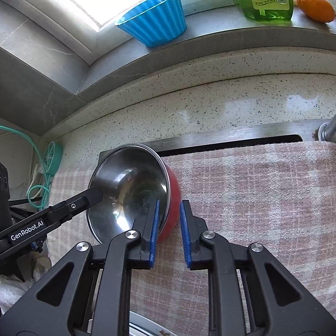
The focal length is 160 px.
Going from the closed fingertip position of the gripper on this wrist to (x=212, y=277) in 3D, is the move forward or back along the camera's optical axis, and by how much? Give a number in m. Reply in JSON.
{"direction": "back", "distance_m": 0.076}

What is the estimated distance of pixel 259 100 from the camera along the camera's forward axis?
7.45 inches

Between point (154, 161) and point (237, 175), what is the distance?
87 mm

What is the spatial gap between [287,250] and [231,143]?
0.472 feet

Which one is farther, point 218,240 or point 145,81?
point 145,81

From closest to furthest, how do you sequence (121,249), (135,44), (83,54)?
1. (121,249)
2. (135,44)
3. (83,54)

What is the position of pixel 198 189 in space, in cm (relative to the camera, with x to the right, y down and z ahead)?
(3.3, 2.4, 16.9)

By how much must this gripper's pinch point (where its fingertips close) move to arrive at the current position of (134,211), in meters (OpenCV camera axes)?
(-0.040, 0.017, 0.047)

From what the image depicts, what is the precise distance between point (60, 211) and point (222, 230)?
0.15 metres

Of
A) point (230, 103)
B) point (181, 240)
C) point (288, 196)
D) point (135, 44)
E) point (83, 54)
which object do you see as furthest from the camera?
point (83, 54)

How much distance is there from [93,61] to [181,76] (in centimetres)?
25.3

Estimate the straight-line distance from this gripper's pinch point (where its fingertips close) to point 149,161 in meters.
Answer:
0.06

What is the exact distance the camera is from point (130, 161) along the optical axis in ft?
0.58

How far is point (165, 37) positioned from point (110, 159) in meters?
0.19

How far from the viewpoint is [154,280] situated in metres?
0.16

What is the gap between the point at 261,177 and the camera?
14.1 centimetres

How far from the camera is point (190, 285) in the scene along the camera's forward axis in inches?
5.50

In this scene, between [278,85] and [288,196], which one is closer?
[288,196]

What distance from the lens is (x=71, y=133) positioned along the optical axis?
41.4cm

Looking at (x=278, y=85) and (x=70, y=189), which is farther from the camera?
(x=70, y=189)

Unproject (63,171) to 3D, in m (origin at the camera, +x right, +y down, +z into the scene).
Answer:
(-0.252, 0.010, 0.324)

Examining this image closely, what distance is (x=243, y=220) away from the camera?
5.46 inches

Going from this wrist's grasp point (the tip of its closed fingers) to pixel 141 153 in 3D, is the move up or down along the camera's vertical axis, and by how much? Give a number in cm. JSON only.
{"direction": "up", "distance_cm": 4.8}

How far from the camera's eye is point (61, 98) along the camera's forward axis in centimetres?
28.6

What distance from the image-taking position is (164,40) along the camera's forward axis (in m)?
0.18

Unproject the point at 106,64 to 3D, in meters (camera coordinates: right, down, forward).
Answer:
(-0.126, -0.211, 0.259)

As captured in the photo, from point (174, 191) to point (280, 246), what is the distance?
120mm
